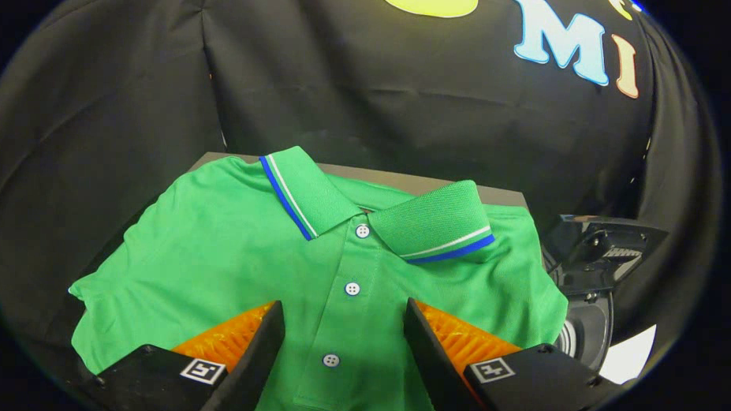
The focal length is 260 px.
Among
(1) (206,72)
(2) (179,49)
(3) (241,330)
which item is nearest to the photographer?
(3) (241,330)

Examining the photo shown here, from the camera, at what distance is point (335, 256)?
0.593ft

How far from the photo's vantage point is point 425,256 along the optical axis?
0.553 feet

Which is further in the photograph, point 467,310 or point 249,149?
point 249,149

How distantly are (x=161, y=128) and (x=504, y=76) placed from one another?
95.1 centimetres

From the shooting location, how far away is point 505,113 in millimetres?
641

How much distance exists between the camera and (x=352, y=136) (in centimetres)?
78.2

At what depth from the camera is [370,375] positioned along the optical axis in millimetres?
115

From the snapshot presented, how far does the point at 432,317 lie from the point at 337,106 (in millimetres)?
718

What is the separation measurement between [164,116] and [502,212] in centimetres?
75.3

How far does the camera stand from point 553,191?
0.797m

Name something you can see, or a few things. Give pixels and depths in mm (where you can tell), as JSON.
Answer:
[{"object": "dark machine", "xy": [594, 282]}, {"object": "collar", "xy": [437, 227], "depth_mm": 164}, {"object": "table", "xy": [390, 176], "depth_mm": 279}]

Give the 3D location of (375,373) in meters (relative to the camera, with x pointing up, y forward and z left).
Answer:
(-0.108, 0.116, -0.008)

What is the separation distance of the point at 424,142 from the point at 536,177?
43.9 centimetres

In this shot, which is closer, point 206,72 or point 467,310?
point 467,310

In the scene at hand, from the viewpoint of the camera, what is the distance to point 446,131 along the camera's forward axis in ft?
2.370

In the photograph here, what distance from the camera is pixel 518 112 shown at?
0.628 m

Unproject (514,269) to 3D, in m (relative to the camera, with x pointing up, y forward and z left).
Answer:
(-0.056, 0.170, -0.115)
